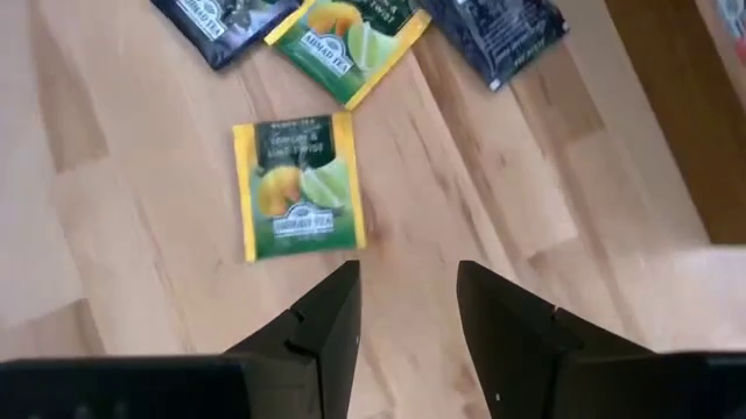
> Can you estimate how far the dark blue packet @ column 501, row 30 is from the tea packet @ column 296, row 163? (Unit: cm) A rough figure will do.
Somewhere around 14 cm.
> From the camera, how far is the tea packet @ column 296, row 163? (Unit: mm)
209 mm or so.
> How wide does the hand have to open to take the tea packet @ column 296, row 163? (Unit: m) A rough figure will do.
My estimate is 0.06 m.
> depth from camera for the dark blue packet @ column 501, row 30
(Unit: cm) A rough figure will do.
About 22 cm from the camera.
